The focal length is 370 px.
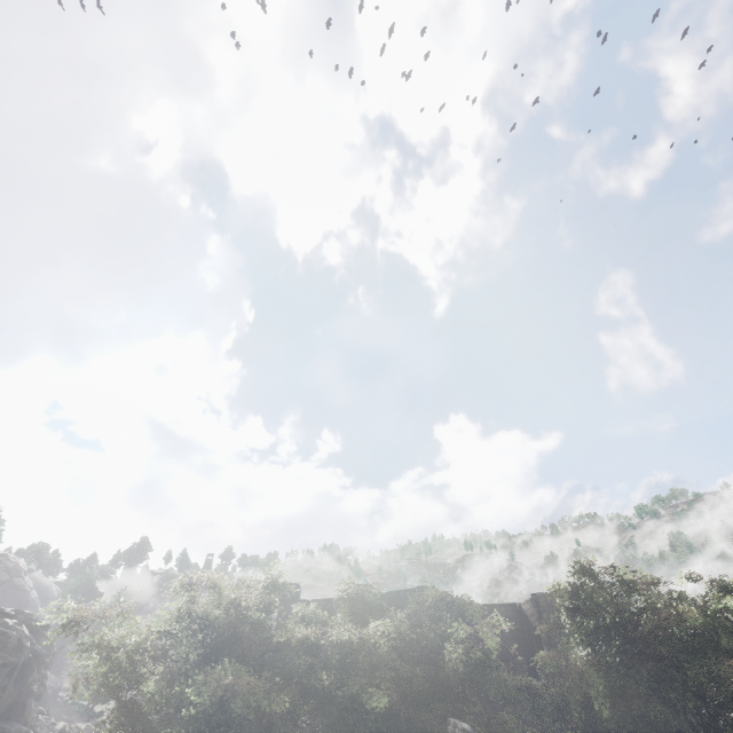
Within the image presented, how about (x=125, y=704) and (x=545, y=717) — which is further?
(x=545, y=717)

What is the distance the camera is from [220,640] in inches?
517

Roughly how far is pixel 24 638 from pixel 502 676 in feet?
74.0

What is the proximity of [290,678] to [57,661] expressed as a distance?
55.9 metres

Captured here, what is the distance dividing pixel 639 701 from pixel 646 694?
10.3 ft

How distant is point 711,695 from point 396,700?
12.2 m

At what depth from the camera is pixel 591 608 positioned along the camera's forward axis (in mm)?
16469

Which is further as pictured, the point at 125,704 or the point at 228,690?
the point at 125,704

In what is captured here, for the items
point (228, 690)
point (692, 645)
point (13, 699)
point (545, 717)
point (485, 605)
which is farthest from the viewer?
point (485, 605)

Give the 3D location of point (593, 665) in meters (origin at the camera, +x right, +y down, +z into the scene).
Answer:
(9.03, 11.90, 14.56)

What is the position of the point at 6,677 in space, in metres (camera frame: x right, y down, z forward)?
(-16.55, 14.29, 16.84)

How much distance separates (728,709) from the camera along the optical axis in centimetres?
1305

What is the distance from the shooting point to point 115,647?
1234 centimetres

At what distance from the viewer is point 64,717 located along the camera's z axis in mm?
36438

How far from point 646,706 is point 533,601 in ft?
51.9

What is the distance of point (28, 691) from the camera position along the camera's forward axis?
1869cm

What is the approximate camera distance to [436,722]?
1383cm

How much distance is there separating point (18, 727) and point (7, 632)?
15.9 ft

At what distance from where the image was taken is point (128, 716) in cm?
1309

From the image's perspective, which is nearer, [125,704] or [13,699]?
[125,704]

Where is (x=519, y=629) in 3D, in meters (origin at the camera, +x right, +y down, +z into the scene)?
(13.10, 22.51, 31.39)

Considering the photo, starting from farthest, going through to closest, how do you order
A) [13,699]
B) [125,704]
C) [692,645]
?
1. [13,699]
2. [692,645]
3. [125,704]

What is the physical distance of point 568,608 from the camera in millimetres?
17172
